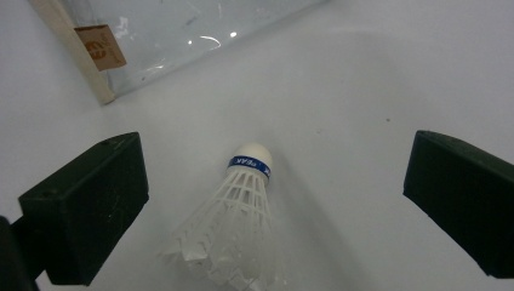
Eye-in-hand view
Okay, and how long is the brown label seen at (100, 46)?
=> 0.029 meters
